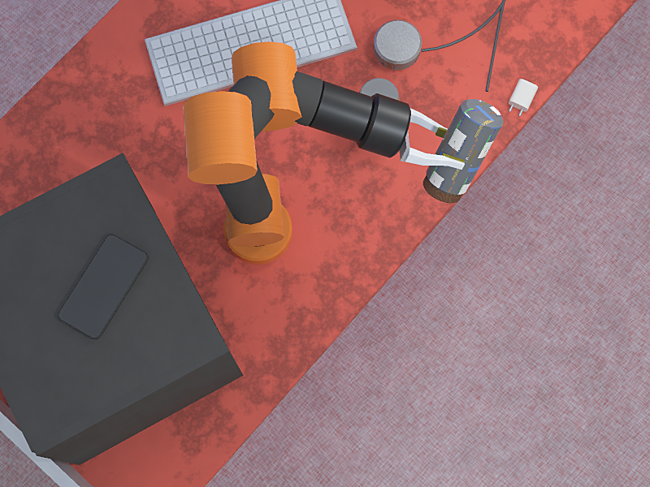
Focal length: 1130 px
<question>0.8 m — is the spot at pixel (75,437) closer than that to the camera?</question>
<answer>No</answer>
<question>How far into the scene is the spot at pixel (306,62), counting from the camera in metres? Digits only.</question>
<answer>2.00</answer>
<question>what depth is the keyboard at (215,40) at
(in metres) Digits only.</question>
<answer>2.01</answer>
